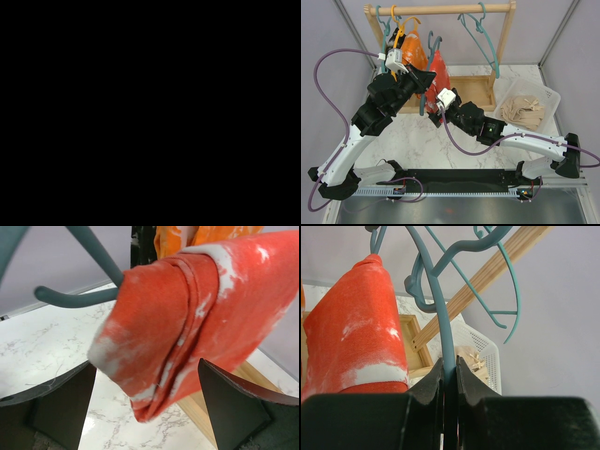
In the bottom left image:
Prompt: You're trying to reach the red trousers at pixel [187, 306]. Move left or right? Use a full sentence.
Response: Relative to the gripper, the red trousers at pixel [187, 306] is on the right.

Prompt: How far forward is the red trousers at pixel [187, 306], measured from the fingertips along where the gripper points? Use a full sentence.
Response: Only counting the approach direction, the red trousers at pixel [187, 306] is forward of the fingertip plane by 0.8 centimeters.

